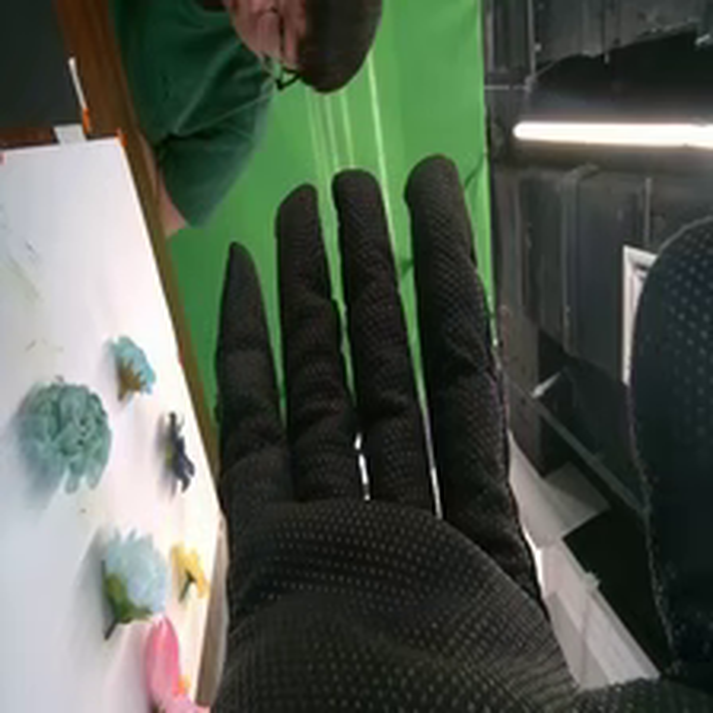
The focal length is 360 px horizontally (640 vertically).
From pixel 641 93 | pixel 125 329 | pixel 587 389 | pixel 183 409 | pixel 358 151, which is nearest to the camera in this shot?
pixel 125 329

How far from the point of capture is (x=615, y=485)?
2391 mm

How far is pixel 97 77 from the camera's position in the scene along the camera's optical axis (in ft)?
1.140

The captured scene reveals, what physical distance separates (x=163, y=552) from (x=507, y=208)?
2.857 metres

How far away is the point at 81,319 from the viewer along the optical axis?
26.1 cm

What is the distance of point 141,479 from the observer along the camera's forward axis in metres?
0.303

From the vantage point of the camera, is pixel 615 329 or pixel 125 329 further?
pixel 615 329

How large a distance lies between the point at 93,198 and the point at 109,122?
8.0 centimetres

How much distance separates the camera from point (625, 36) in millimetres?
1750

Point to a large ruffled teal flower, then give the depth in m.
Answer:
(65,434), 0.209 m

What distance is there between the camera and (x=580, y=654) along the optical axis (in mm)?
2642

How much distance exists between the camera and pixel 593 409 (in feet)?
8.469

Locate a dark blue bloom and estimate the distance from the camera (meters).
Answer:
(179,453), 0.365 meters

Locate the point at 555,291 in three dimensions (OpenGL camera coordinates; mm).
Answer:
(1358, 246, -2488)

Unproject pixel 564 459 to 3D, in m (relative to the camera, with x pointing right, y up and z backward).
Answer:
(1.888, -0.549, -3.295)

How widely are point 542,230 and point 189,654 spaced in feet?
8.719

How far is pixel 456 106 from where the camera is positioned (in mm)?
1393

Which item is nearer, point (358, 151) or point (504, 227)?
point (358, 151)

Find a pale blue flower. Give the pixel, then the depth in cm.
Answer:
[135, 574], 24.9 cm

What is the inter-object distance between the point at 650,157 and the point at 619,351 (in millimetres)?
665
